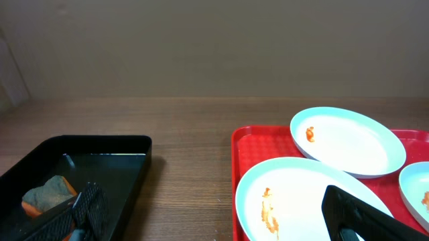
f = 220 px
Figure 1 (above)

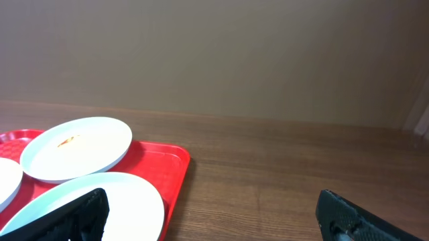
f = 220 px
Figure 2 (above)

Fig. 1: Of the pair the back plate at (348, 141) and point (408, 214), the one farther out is the back plate at (348, 141).
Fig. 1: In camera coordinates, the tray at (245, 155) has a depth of 38.8 cm.
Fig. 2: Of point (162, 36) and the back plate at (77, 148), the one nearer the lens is the back plate at (77, 148).
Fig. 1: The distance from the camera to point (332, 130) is 42.9 cm.
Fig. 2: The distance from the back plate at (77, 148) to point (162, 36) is 32.3 cm.
